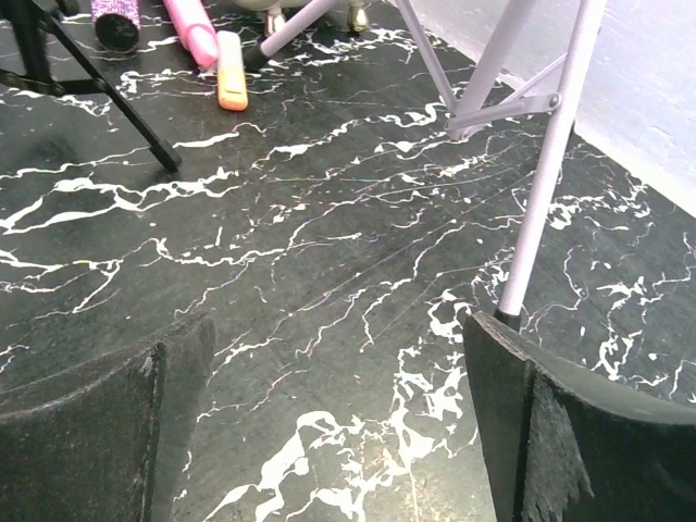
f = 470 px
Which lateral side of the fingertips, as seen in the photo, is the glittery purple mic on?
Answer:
left
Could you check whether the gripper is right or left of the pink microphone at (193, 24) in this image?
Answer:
right
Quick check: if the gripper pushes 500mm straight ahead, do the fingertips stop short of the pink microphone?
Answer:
nope
